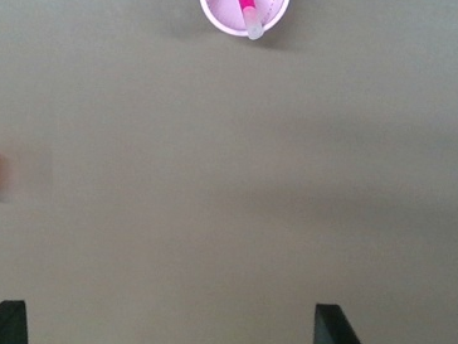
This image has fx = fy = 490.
which way in the cam pic up or down so the jaws face the pink marker seen at (254, 29)
1. up
2. down
=> 1
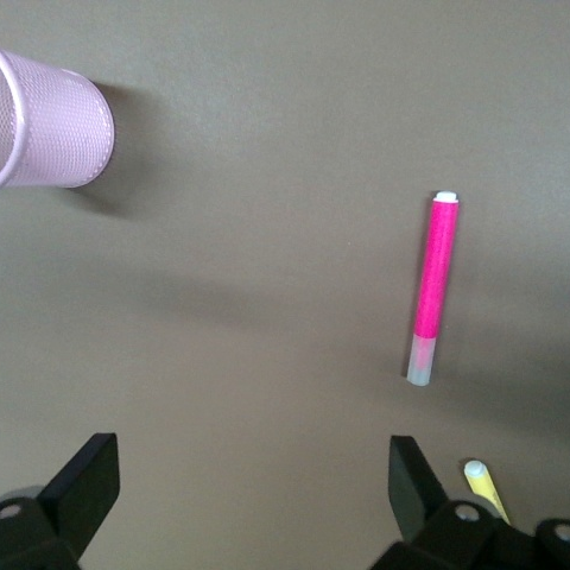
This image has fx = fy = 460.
which way in the cam pic up or down so the jaws face the pink marker seen at (443, 216)
1. down
2. up
=> 2
